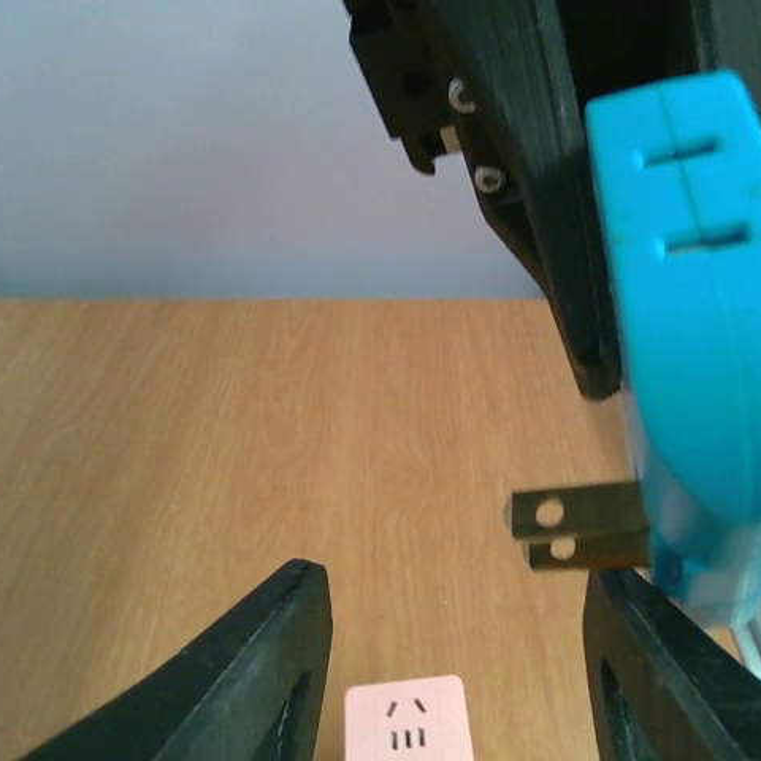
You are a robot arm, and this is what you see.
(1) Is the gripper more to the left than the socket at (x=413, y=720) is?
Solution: No
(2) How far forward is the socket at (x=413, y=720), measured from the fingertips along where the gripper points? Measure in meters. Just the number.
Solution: 0.121
